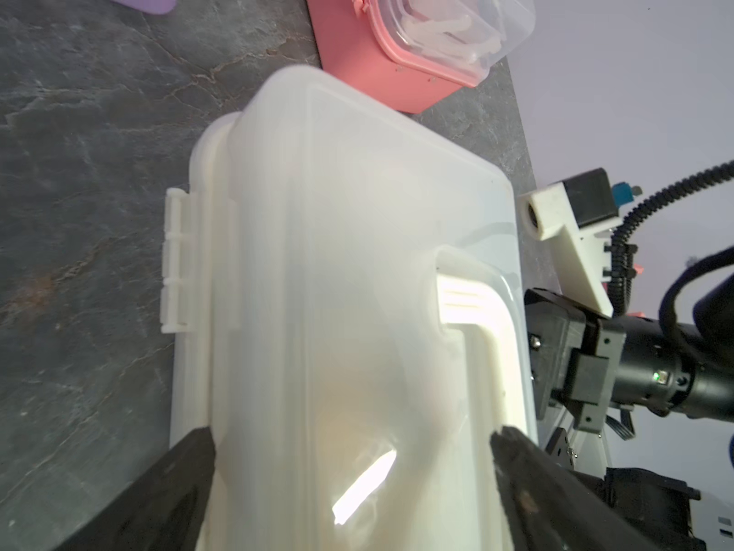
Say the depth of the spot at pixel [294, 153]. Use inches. 3.4 inches
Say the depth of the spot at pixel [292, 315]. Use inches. 3.3 inches
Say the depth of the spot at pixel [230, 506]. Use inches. 3.1 inches
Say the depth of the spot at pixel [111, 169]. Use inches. 6.0 inches
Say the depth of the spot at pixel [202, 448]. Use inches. 3.3 inches
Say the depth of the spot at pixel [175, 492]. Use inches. 2.9 inches
